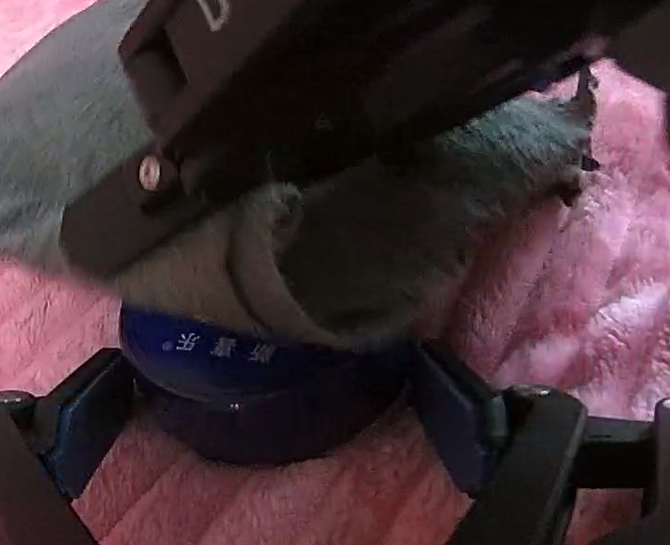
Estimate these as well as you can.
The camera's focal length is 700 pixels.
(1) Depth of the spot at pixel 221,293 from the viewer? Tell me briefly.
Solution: 12.3 cm or so.
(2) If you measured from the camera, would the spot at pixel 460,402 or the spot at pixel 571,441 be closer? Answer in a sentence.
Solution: The spot at pixel 571,441 is closer.
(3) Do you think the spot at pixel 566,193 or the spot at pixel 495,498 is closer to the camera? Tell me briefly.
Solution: Looks like the spot at pixel 495,498.
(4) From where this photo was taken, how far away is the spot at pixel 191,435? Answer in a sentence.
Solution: It's roughly 13.1 cm from the lens.
